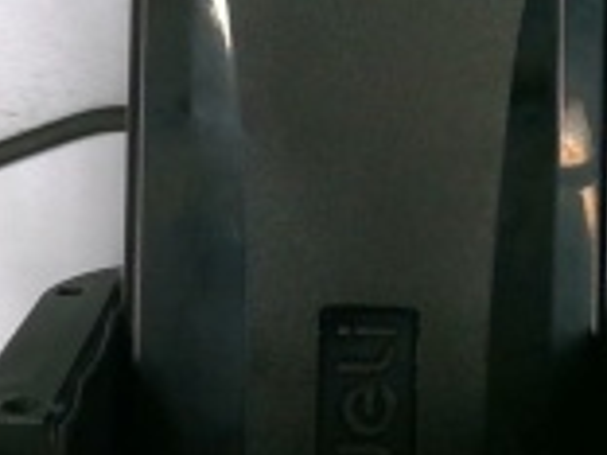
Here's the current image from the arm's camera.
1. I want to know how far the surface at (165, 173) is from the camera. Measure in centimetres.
7.7 cm.
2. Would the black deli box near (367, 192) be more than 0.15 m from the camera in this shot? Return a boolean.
False
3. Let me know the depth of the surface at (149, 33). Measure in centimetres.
7.7 cm.
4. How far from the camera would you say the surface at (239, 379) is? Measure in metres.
0.076 m.
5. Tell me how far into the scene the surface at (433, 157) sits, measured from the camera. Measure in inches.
3.1 in.
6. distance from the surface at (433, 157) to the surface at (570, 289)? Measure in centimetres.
1.8 cm.
